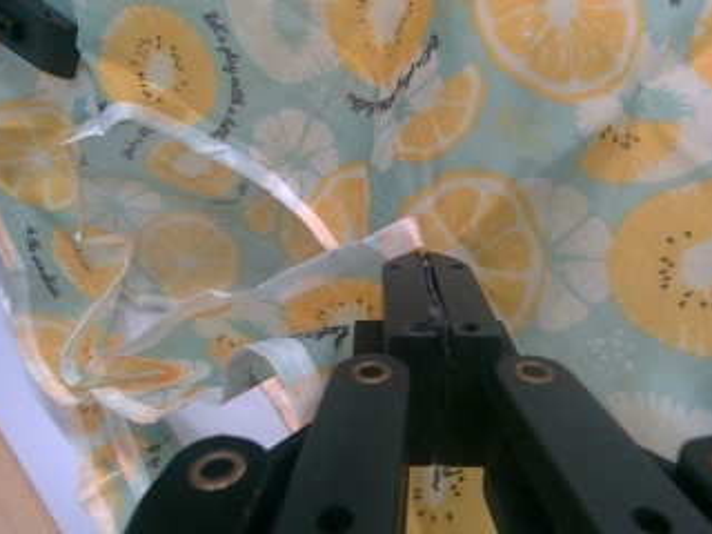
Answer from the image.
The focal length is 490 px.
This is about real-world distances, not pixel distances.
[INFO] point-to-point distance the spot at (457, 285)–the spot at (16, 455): 23.3 cm
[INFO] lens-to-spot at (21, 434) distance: 23.7 cm
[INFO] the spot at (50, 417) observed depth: 24.1 cm
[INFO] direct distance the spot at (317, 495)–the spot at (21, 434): 24.7 cm
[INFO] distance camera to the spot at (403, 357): 8.5 cm
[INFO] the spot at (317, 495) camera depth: 5.2 cm
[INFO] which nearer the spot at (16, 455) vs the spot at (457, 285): the spot at (457, 285)
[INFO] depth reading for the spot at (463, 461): 8.4 cm
